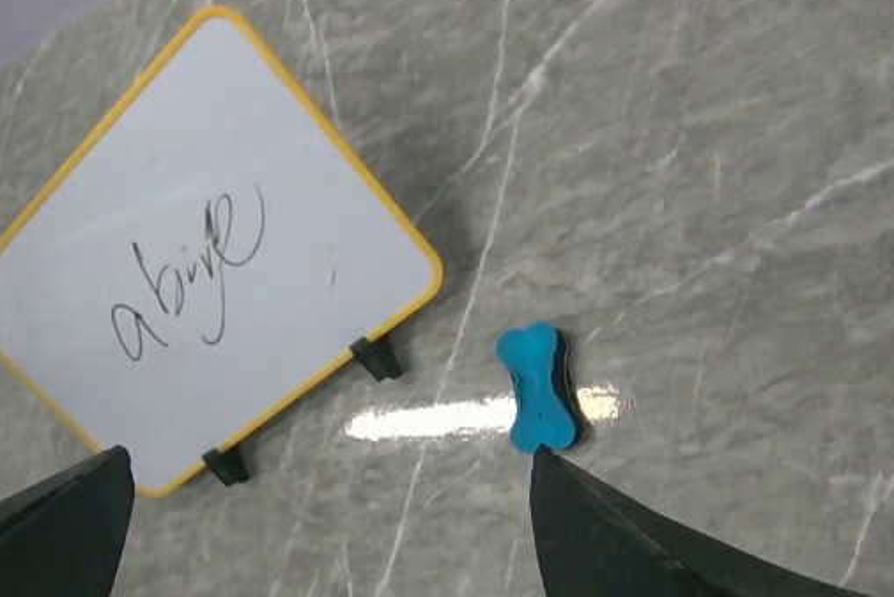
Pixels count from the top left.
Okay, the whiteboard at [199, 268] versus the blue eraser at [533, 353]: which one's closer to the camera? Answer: the blue eraser
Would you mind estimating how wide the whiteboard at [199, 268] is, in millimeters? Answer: ~210 millimeters
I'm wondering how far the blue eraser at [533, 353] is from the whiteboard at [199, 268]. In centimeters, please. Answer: ~21.9 centimeters
